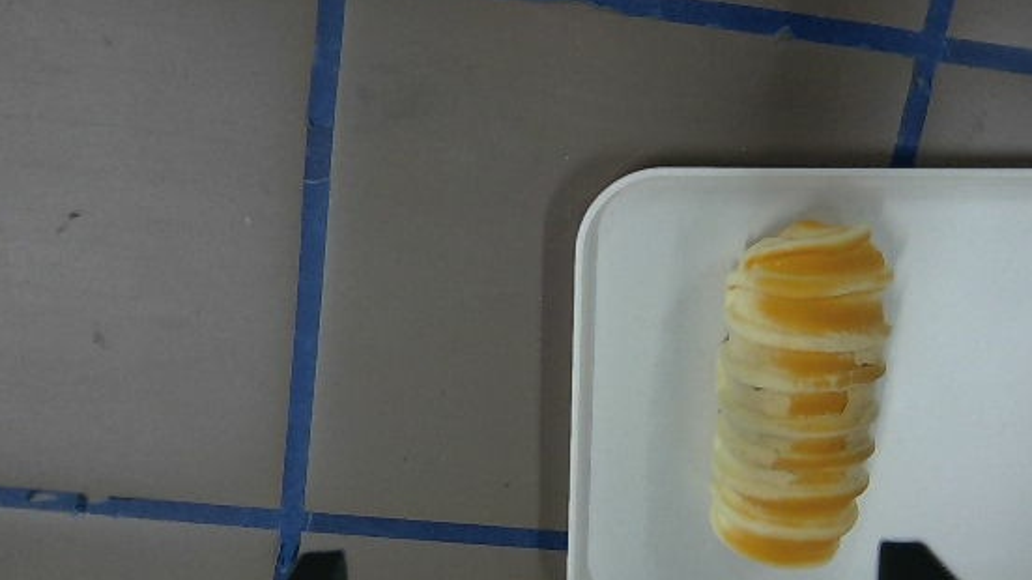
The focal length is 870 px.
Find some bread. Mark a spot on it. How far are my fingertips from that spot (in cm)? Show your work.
Where the fingertips would meet: at (606, 564), depth ~ 16.0 cm
Bread: at (802, 391), depth ~ 33.6 cm
Ahead = object depth - fingertip depth = 33.6 - 16.0 = 17.6 cm
Right of the fingertips ~ 8.9 cm
Down from the fingertips ~ -0.3 cm
Distance = sqrt(ahead**2 + right**2 + down**2) = sqrt(17.6**2 + 8.9**2 + (-0.3)**2) = 19.7 cm
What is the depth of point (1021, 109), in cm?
35.7
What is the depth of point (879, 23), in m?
0.343
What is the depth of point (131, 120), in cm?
33.3
